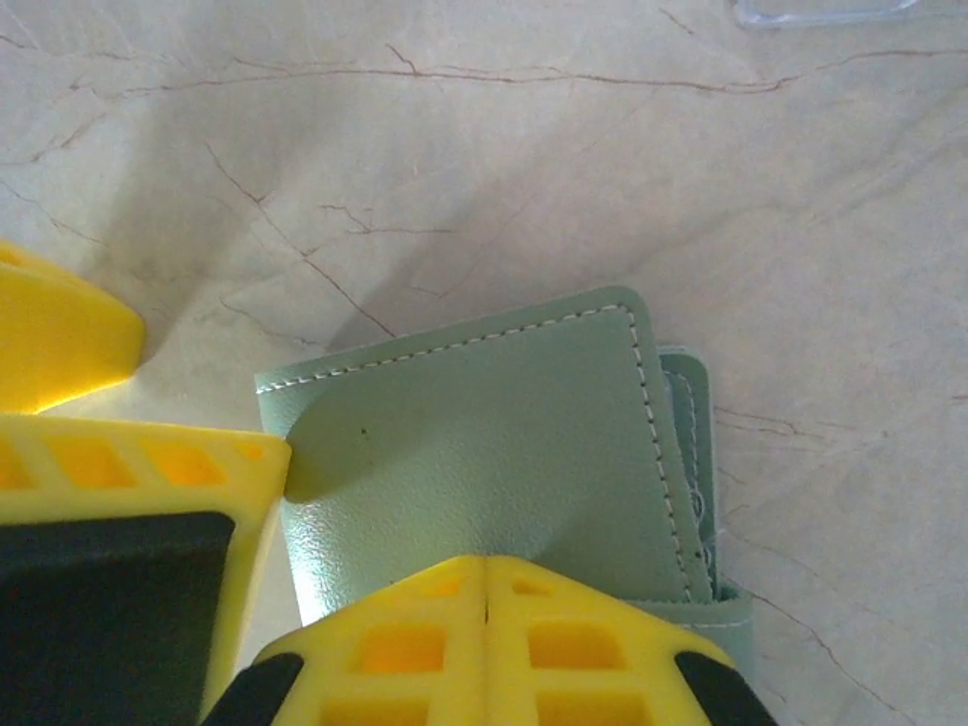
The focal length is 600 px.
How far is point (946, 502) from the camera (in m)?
0.094
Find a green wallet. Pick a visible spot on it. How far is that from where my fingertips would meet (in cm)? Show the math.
Where the fingertips would meet: pixel (486, 589), depth ≈ 9.3 cm
Green wallet: pixel (519, 431), depth ≈ 9.3 cm
Forward = object depth − fingertip depth = 9.3 − 9.3 = 0.0 cm
Right of the fingertips ≈ 0.5 cm
Down from the fingertips ≈ -2.5 cm
Total distance = √(forward² + right² + down²) = √(0.0² + 0.5² + (-2.5)²) = 2.5 cm
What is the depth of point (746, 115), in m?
0.094
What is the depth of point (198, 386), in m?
0.127
